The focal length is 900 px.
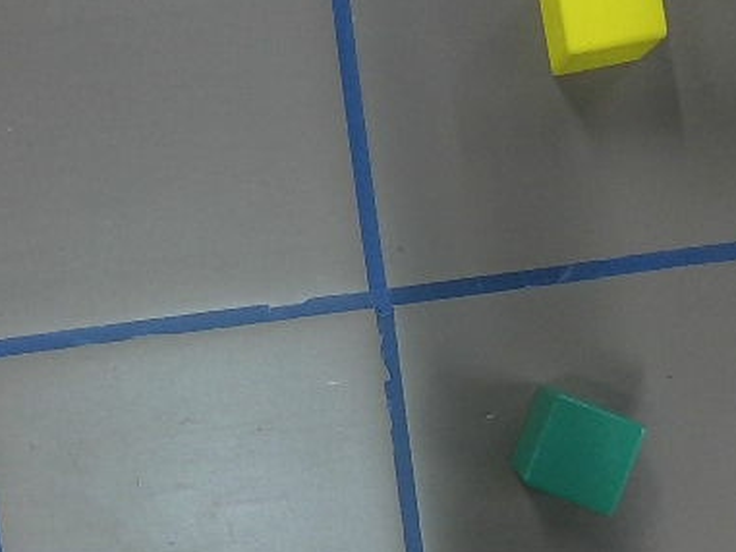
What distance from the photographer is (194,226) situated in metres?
0.501

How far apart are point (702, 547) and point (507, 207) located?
0.221m

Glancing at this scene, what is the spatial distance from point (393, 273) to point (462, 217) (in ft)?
0.161

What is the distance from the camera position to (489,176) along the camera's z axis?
1.633ft

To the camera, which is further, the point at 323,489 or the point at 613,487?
the point at 323,489

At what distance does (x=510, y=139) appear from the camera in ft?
1.632

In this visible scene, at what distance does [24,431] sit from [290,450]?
0.152 meters

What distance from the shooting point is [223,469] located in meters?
0.500

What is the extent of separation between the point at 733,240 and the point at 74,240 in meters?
0.364

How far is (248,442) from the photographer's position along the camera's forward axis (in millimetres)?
500

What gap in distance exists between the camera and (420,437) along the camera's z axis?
49.7 cm

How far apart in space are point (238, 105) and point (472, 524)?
26.7 centimetres

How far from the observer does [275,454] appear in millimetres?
500

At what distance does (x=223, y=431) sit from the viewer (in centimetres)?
50.0

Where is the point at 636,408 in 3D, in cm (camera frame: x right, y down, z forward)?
(15.0, 7.4, 49.5)

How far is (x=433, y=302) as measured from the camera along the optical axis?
498mm

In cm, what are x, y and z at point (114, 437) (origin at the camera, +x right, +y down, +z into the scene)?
(-14.3, 9.1, 50.1)

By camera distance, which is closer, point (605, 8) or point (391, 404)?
point (605, 8)

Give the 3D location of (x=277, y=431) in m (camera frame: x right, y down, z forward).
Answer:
(-0.051, 0.088, 0.500)

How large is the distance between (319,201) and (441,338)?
102mm

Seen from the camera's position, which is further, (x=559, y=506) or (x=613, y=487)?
(x=559, y=506)
